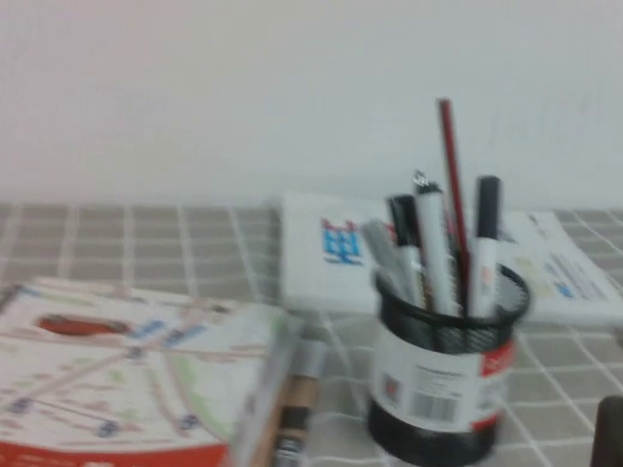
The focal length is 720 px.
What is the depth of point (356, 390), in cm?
48.3
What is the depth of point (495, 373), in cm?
40.5
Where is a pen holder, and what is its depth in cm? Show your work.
Position in the image: (440, 365)
Edge pixels: (374, 363), (508, 368)
Size in the image = √((508 − 374)² + (368 − 363)²) = 134 px
True size ≈ 7.7 cm
Depth = focal length × true size ÷ size in the image = 720 × 7.7 ÷ 134 = 41.4 cm
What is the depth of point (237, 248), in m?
0.665
